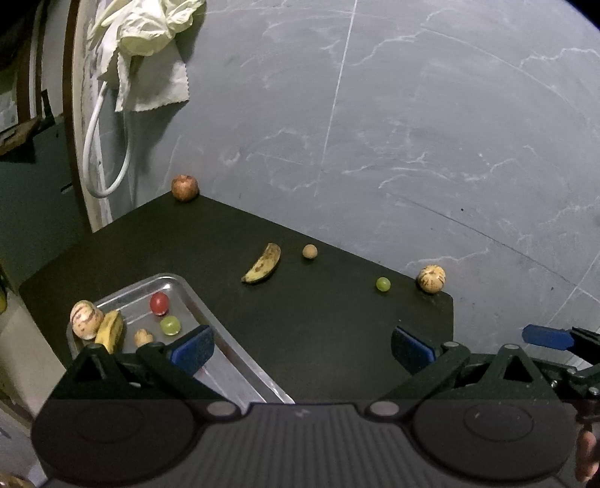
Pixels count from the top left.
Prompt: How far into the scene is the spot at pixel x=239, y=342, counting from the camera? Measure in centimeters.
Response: approximately 35.3 centimeters

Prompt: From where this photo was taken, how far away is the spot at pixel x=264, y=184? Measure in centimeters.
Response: approximately 56.1 centimeters

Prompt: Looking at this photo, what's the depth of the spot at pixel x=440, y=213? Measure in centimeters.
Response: approximately 44.4 centimeters

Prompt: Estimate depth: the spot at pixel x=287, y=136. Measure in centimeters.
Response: approximately 48.4 centimeters

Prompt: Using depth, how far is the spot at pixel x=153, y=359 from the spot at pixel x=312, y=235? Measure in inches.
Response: approximately 19.9 inches

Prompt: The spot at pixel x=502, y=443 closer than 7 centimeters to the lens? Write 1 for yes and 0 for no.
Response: 1

